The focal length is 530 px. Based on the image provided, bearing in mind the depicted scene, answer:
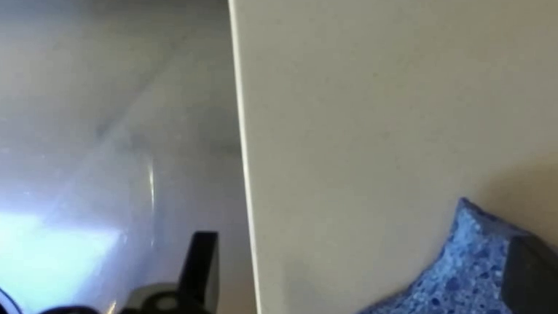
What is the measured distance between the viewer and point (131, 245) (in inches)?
15.84

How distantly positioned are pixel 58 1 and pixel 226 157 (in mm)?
147

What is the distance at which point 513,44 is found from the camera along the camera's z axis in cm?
18.1

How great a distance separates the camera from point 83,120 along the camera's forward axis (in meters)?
0.369

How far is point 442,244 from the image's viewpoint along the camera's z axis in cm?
20.5

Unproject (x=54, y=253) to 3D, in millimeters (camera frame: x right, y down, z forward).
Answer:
(-176, 76, 408)

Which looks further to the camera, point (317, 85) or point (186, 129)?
point (186, 129)

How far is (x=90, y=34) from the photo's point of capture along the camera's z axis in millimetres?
349

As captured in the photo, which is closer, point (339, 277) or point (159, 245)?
point (339, 277)

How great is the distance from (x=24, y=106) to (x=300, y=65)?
0.854ft

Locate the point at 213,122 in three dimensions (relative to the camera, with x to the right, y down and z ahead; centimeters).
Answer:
(-4.5, -2.3, 36.6)

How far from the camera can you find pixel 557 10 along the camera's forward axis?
0.178 meters

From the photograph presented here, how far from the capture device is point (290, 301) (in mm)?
213

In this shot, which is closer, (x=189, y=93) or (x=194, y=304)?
(x=194, y=304)

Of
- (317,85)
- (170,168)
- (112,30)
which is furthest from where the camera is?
(170,168)

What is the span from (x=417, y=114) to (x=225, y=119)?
196mm

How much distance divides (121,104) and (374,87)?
0.227m

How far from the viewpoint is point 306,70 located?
0.184 meters

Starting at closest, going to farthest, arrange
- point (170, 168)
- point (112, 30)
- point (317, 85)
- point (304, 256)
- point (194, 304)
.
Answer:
point (194, 304)
point (317, 85)
point (304, 256)
point (112, 30)
point (170, 168)

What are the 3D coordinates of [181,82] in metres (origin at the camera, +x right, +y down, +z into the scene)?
(-0.065, -0.049, 0.358)

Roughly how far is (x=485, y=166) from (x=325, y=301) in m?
0.079

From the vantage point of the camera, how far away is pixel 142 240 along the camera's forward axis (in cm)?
40.0
